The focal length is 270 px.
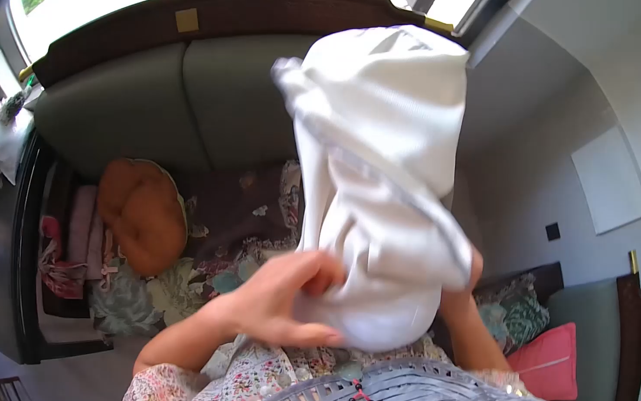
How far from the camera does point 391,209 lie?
0.672 feet

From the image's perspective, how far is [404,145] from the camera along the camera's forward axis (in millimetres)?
235

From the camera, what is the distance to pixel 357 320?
217 mm

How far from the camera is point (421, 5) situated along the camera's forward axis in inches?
27.78

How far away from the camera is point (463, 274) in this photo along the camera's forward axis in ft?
0.62

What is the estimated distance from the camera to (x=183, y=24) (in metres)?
0.50

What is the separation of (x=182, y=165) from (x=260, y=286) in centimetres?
77.6

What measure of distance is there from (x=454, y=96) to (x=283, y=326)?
297 millimetres

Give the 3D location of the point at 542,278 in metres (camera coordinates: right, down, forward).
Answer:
(1.146, 0.403, 0.985)

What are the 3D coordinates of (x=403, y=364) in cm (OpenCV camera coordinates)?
(7.4, 15.5, 20.9)

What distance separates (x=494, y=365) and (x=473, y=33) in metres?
0.97

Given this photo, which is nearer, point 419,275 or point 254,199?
point 419,275

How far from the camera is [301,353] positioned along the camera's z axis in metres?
0.23

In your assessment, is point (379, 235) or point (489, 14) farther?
point (489, 14)

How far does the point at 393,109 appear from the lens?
0.24 metres

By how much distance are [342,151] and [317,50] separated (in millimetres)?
241

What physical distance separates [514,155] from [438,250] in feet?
4.08

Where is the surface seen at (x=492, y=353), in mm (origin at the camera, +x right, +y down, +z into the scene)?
(240, 220, 275)

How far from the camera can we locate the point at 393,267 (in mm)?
195

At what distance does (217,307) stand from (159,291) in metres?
0.69
